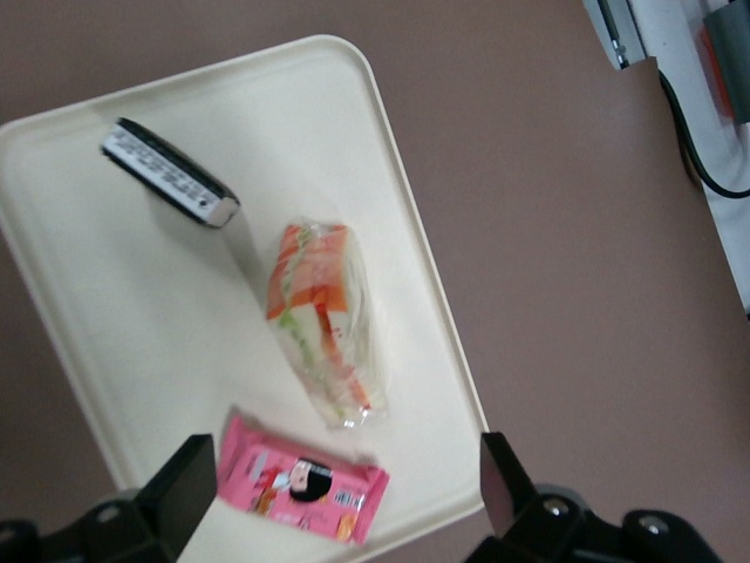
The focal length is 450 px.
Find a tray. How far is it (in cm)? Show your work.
Location: (149, 298)
Opposite edges: (69, 379), (432, 261)
Size in the image = sqrt((432 - 69)**2 + (379 - 261)**2) = 382 px
True size ~ 27.3 cm
Distance = focal length * true size / size in the image = 450 * 27.3 / 382 = 32.2 cm
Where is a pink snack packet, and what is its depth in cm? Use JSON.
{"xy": [274, 477], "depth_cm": 30.6}
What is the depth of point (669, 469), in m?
0.402
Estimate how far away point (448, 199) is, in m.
0.350
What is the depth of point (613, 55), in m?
0.364
